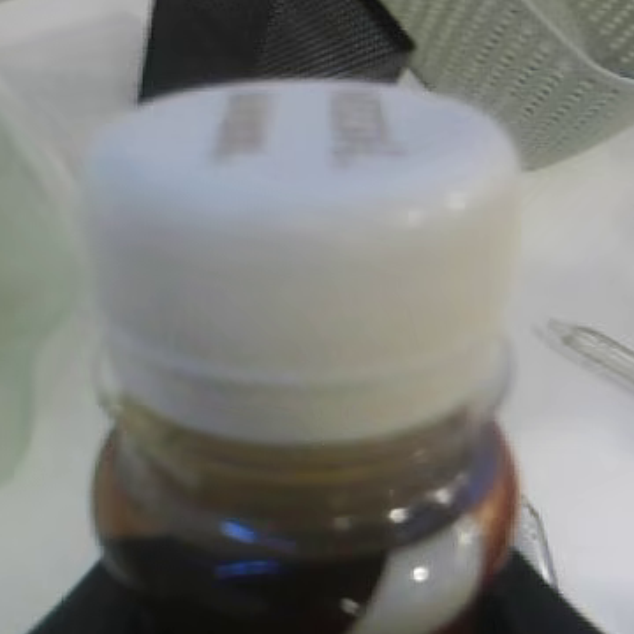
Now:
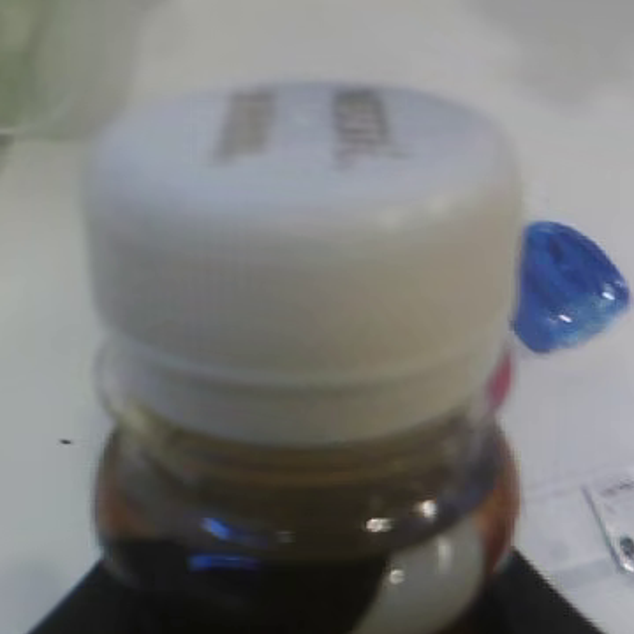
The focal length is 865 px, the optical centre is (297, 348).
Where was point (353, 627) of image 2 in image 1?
moved
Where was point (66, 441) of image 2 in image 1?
out of view
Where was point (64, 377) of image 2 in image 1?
out of view
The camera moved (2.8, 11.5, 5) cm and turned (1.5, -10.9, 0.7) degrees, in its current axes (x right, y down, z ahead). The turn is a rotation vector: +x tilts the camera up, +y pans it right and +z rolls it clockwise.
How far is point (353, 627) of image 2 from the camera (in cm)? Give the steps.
Same point in image 1: it moved, so can't triangulate
Depth by eye ≈ 7.9 cm
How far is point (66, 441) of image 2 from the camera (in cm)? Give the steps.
Same point in image 1: out of view, so can't triangulate
Depth by eye ≈ 25.9 cm
